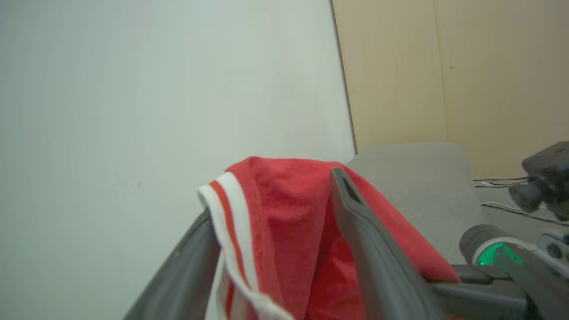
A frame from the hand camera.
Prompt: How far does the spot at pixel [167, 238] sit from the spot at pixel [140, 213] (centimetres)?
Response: 8.6

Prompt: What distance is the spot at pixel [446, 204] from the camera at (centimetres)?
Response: 55.5

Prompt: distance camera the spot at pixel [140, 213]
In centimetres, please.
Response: 45.6

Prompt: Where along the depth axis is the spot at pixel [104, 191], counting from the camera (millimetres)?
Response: 409

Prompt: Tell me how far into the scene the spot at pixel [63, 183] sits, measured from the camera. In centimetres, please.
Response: 36.1

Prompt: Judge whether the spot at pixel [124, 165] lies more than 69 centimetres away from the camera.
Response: no

